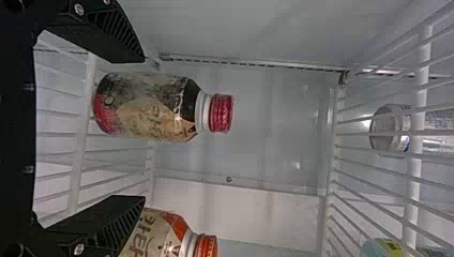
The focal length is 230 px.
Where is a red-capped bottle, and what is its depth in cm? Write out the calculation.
Location: (153, 106)
Opposite edges: (93, 99), (232, 115)
Apparent span = √((232 - 93)² + (115 - 99)²) = 140 px
True span ≈ 13.0 cm
Depth = focal length · true span / apparent span = 230 · 13.0 / 140 = 21.4 cm
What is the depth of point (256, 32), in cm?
25.2
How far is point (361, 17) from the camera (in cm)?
20.1
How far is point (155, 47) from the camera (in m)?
0.330
